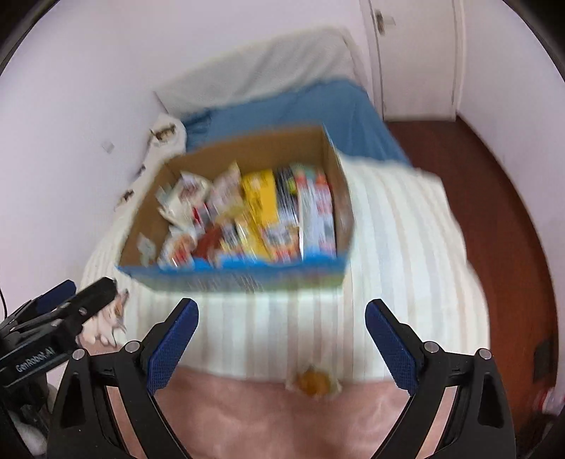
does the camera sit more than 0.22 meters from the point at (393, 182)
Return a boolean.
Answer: true
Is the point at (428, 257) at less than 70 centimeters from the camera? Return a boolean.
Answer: true
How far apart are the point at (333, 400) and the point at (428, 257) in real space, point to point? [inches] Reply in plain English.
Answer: The estimated distance from the point at (428, 257) to the point at (333, 400) is 10.4 inches.
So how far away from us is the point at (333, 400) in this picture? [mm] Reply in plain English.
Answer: Along the camera's viewing axis, the point at (333, 400) is 237 millimeters out.
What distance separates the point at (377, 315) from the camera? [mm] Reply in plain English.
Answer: The distance between the lens and the point at (377, 315) is 96 millimeters.
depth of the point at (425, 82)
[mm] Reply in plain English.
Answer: Looking through the camera, the point at (425, 82) is about 1167 millimeters away.
